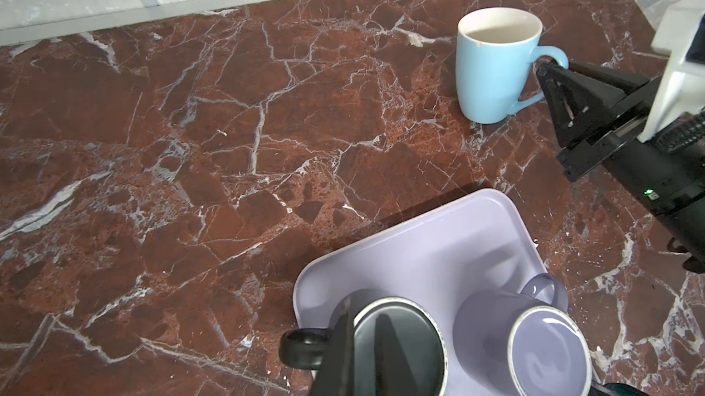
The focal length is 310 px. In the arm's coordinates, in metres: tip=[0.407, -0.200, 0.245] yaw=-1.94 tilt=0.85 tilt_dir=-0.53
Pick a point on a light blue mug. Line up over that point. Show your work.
Light blue mug: pixel (497, 32)
Spot straight below the gripper: (323, 298)
Error right in the image ≈ 0.178 m
Error up in the image ≈ 0.261 m
Image right, in the arm's axes = (cos(yaw), sin(yaw)) = (cos(-1.94), sin(-1.94)) = (-0.361, -0.933)
Image up, in the arm's axes = (-sin(yaw), cos(yaw)) = (0.933, -0.361)
Move = error right · image right + error up · image up = 0.178 · (-0.361, -0.933) + 0.261 · (0.933, -0.361) = (0.179, -0.260) m
New position = tip + move = (0.407, -0.200) + (0.179, -0.260) = (0.586, -0.460) m
Distance to move = √(0.179² + (-0.260)²) = 0.316 m
Lined up already (within 0.02 m)? 0.316 ≥ 0.02, so no
